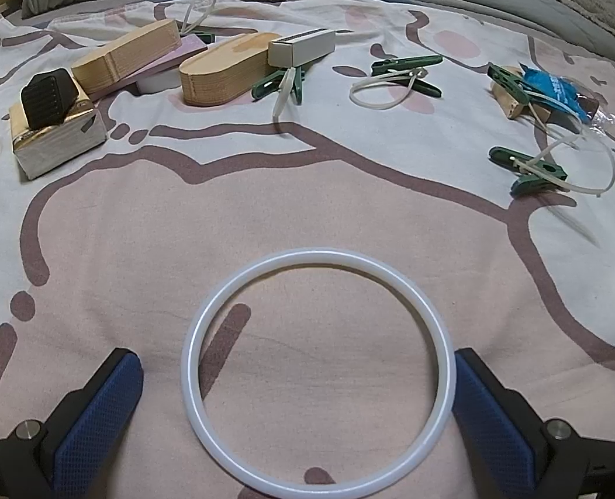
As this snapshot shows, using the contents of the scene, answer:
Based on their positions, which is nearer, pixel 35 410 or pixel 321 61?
pixel 35 410

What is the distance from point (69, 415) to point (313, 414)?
6.5 centimetres

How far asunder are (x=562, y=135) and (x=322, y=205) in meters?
0.227

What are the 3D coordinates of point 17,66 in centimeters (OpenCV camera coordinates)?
(-30.5, -19.7, 24.9)

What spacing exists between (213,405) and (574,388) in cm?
12.4

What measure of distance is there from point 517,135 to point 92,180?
0.874 feet

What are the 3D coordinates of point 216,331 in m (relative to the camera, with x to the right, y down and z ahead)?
(-0.028, 0.025, 0.107)

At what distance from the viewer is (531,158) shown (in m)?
0.174

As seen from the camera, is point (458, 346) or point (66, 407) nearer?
point (66, 407)

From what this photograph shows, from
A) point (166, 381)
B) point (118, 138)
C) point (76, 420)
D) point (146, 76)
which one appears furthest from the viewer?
point (146, 76)

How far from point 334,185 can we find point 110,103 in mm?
168

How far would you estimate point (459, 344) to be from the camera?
108mm

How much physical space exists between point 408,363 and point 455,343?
19 millimetres

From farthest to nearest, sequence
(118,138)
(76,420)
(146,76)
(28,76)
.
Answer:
(28,76), (146,76), (118,138), (76,420)

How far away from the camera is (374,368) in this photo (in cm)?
10.2

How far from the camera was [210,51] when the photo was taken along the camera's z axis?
0.216 m

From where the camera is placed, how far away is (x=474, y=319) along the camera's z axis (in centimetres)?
11.5

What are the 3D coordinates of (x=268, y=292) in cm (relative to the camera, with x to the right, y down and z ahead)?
(-1.3, 1.4, 11.7)

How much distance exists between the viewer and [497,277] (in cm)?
12.7

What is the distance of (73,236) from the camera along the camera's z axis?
12.8cm

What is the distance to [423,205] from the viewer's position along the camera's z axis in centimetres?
15.1

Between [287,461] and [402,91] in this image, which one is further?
[402,91]

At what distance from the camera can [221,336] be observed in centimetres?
10.7
